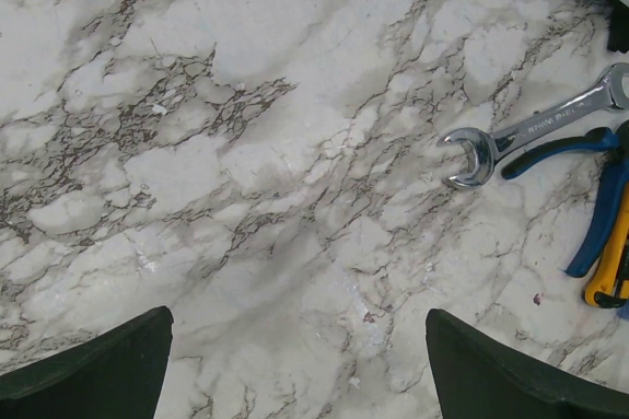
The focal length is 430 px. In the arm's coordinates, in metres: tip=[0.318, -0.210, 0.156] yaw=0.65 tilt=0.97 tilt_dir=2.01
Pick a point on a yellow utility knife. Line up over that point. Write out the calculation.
Yellow utility knife: pixel (606, 291)
Going straight down, the gripper lands at: (244, 307)
Offset right in the picture ≈ 0.298 m
Offset up in the picture ≈ 0.011 m
Picture right, in the arm's axes = (cos(yaw), sin(yaw)) = (cos(0.65), sin(0.65)) = (0.796, 0.605)
Picture up, in the arm's axes = (-sin(yaw), cos(yaw)) = (-0.605, 0.796)
Move = offset right * picture right + offset up * picture up = 0.298 * (0.796, 0.605) + 0.011 * (-0.605, 0.796) = (0.231, 0.189) m
Goal = tip + move = (0.318, -0.210) + (0.231, 0.189) = (0.549, -0.021) m
Distance to move = sqrt(0.231^2 + 0.189^2) = 0.298 m
Lined up to begin with (within 0.02 m)? 0.298 >= 0.02, so no
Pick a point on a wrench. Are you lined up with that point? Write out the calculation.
Wrench: pixel (485, 149)
Going straight down, the gripper lands at: (244, 307)
Offset right in the picture ≈ 0.184 m
Offset up in the picture ≈ 0.121 m
Picture right, in the arm's axes = (cos(yaw), sin(yaw)) = (cos(0.65), sin(0.65)) = (0.796, 0.605)
Picture up, in the arm's axes = (-sin(yaw), cos(yaw)) = (-0.605, 0.796)
Move = offset right * picture right + offset up * picture up = 0.184 * (0.796, 0.605) + 0.121 * (-0.605, 0.796) = (0.073, 0.208) m
Goal = tip + move = (0.318, -0.210) + (0.073, 0.208) = (0.391, -0.002) m
Distance to move = sqrt(0.073^2 + 0.208^2) = 0.220 m
Lined up (within 0.02 m)? 0.220 >= 0.02, so no
